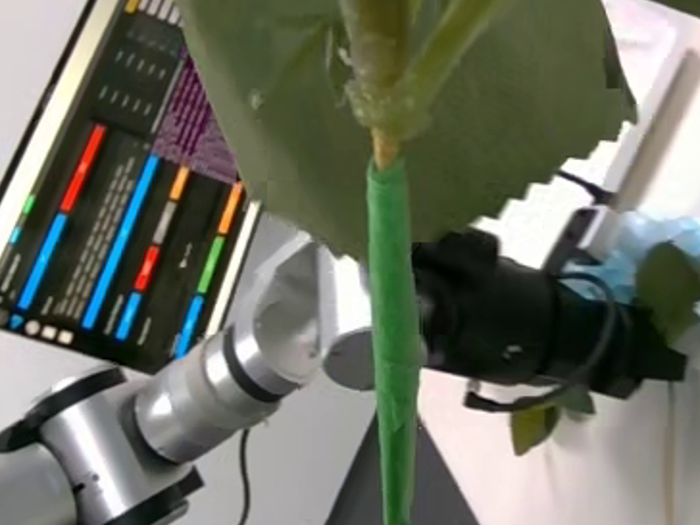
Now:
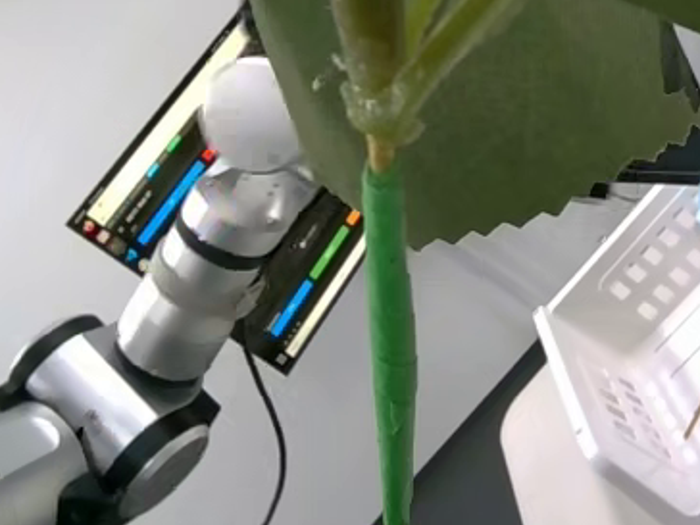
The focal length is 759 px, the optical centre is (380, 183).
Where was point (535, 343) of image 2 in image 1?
hidden
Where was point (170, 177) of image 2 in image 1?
[34, 238]
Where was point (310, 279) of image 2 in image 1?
[200, 295]
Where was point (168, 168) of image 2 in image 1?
[30, 229]
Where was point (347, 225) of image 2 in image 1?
[220, 235]
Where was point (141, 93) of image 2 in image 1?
out of view
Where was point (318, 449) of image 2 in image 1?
[258, 458]
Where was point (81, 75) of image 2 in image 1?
out of view
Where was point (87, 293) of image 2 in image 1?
out of view
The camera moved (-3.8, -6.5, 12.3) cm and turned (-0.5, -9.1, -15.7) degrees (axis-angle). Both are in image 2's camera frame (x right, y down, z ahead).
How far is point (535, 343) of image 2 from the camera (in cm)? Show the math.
Same point in image 1: hidden, so can't triangulate
Depth ≈ 256.2 cm
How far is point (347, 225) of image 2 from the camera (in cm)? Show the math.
Same point in image 1: (220, 235)
Lens distortion: small
With the camera's turn undone = (220, 235) rotated by (0.5, 9.1, 15.7) degrees = (334, 199)
Parallax in y = 199 - 225 = -26 px
Pixels from centre = 199 - 183 = 16 px
Depth = (focal length · move down - pixels from centre · move ahead) / parallax = (759 · (-6.5) - 16 · 12.3) / (-26) = (-4933.5 - 196.8) / (-26) = -5130.3 / (-26) = 197.3 cm
